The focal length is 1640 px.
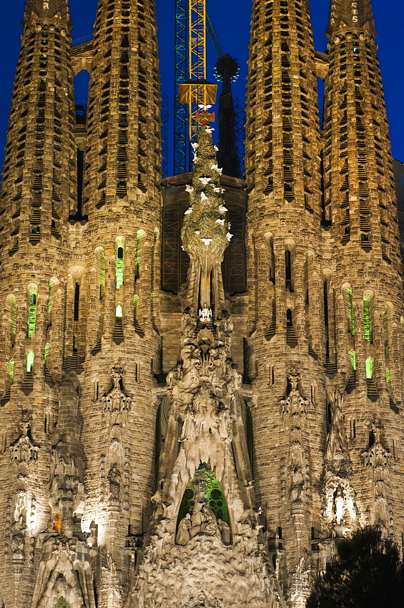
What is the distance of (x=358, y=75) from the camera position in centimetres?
7238

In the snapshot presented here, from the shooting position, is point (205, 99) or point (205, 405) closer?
point (205, 405)

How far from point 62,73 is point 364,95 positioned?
1324cm

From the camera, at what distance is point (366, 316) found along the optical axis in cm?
6850

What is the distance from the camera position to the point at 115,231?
68188 millimetres

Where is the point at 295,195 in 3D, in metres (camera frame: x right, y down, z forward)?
(3.95, -4.58, 69.31)

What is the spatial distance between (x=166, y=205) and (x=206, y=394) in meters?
11.9

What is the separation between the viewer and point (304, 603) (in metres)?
62.3

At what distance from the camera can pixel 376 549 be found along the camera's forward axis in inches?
1870

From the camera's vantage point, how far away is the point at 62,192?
6944 cm

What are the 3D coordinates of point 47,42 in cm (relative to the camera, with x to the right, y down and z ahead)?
(-683, -1150, 7231)

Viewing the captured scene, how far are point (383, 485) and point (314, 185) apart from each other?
542 inches

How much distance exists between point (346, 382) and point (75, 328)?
11400 mm

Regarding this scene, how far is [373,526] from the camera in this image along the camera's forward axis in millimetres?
62125

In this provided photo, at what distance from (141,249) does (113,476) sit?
10.3 meters

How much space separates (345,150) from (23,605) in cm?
2397

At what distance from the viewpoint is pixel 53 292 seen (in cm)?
6775

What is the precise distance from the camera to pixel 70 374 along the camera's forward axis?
66.4m

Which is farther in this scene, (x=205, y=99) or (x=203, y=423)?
(x=205, y=99)

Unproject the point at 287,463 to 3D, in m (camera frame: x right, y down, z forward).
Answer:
(3.37, 6.27, 64.50)
